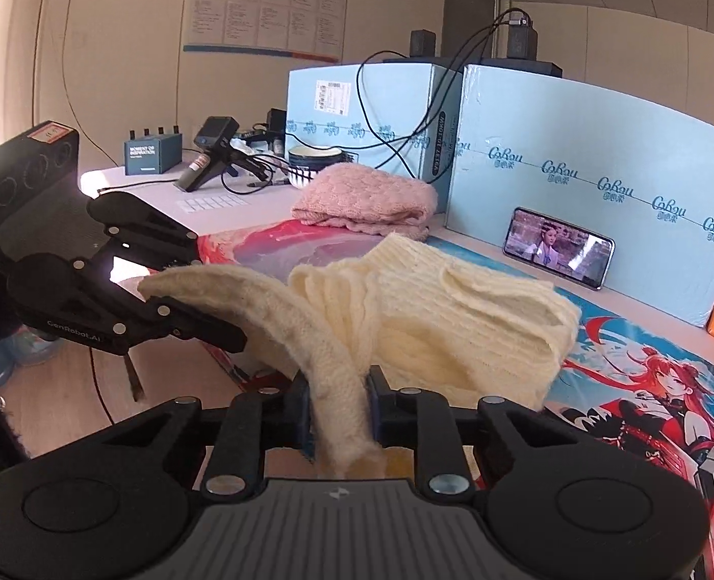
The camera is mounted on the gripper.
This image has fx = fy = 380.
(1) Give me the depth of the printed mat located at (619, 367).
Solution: 29.1 centimeters
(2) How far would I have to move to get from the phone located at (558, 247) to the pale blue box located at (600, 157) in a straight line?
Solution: 14.5 centimeters
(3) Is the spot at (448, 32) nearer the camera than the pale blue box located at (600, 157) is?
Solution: no
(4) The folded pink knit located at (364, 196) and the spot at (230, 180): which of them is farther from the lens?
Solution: the spot at (230, 180)
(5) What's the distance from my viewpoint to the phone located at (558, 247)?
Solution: 48.9 centimeters
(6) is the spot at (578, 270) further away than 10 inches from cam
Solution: yes
